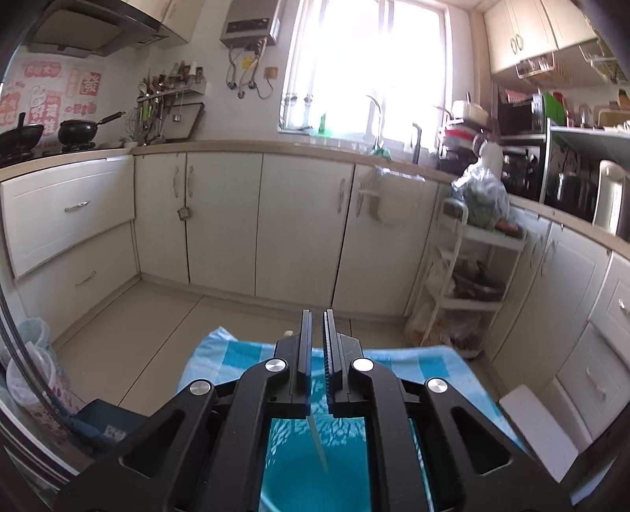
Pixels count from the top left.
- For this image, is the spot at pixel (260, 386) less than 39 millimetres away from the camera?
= no
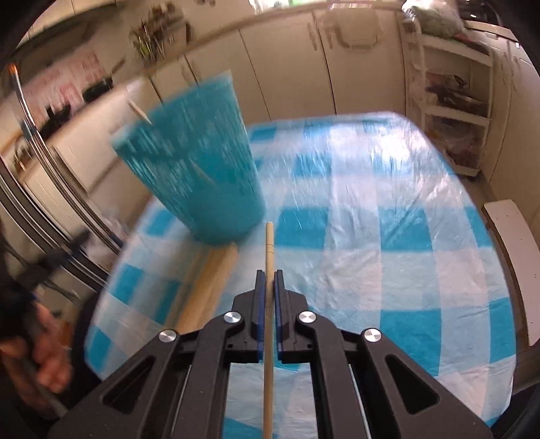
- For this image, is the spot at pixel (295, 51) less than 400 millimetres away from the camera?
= no
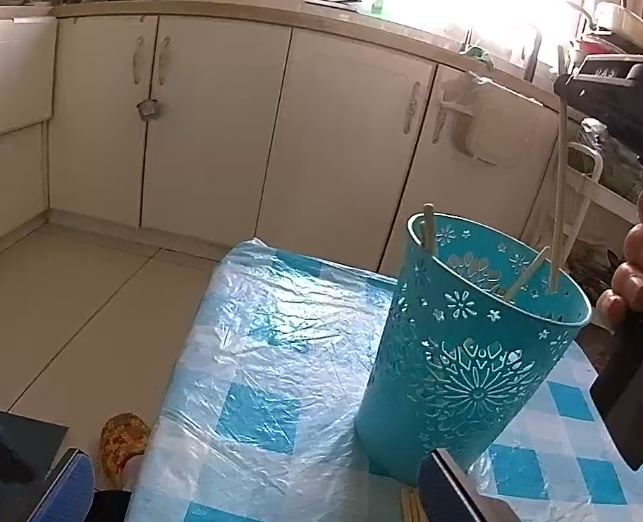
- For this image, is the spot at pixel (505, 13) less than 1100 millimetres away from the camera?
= no
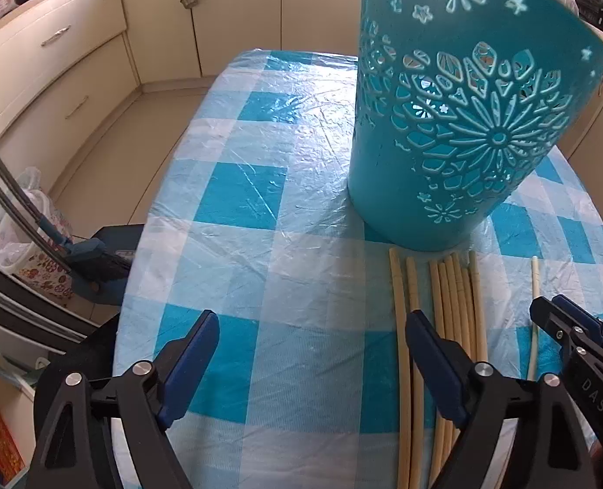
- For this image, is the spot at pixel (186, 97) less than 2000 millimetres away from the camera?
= yes
